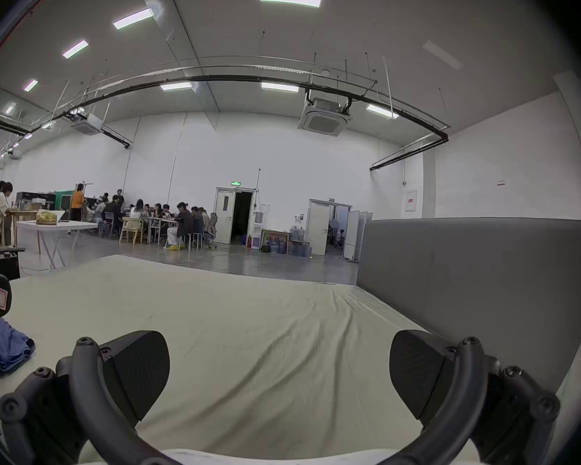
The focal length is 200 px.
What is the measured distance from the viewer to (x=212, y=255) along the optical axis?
4.77 m

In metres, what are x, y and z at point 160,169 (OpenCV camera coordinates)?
(-5.162, -2.591, 6.590)

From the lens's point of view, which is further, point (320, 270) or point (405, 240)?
point (320, 270)

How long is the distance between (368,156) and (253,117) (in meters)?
5.09

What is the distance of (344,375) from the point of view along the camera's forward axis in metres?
0.43

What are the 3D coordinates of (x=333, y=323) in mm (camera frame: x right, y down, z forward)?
(180, 372, 747)

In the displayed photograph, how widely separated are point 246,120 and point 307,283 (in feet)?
25.38

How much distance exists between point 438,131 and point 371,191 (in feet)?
13.92

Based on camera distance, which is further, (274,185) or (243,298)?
(274,185)

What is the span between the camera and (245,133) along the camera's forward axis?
7099 mm

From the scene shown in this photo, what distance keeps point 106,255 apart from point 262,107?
7040mm

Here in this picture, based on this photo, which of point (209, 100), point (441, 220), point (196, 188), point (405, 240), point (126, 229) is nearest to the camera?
point (441, 220)

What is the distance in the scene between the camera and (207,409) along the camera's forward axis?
0.26 m

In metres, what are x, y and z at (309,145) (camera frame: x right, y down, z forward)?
(0.794, -3.482, 7.477)

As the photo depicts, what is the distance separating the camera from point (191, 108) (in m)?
6.41

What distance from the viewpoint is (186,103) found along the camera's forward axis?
19.678 ft

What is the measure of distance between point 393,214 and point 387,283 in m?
8.07

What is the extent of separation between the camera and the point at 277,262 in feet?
17.54

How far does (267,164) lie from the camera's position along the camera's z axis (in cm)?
728.4

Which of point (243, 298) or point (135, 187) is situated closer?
point (243, 298)

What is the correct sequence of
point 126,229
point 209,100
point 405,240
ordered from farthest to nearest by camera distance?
1. point 209,100
2. point 126,229
3. point 405,240

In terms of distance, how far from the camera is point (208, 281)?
1.08 meters

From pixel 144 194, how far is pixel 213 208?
3122 millimetres
